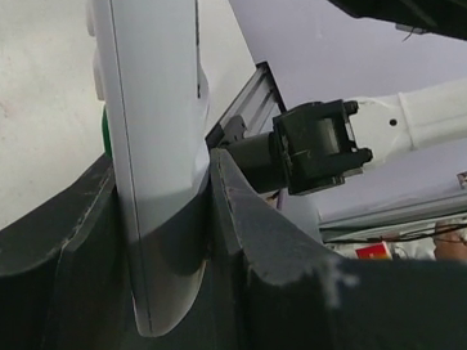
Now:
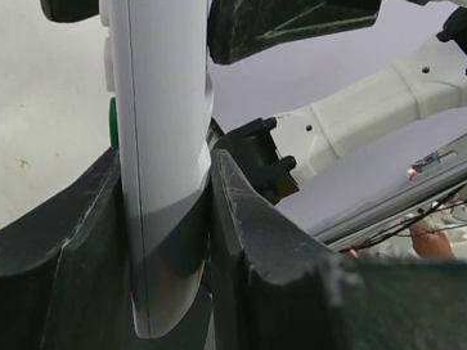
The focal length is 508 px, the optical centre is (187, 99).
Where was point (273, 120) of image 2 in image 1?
[354, 104]
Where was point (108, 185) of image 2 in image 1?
on the gripper
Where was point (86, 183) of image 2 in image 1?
on the gripper
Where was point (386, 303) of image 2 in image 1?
on the gripper
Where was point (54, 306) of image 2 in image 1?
on the gripper
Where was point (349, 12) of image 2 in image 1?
moved
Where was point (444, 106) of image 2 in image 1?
out of view
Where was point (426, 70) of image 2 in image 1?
out of view
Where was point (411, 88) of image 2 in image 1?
out of view
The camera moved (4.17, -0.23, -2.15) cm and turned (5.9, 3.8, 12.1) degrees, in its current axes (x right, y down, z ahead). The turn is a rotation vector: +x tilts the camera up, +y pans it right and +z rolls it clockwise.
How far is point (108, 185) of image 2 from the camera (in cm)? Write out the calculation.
Match in image 1: it moves with the camera, so can't triangulate
Depth ≈ 10.9 cm
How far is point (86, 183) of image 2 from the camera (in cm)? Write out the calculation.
Match in image 1: it moves with the camera, so can't triangulate
Depth ≈ 11.1 cm
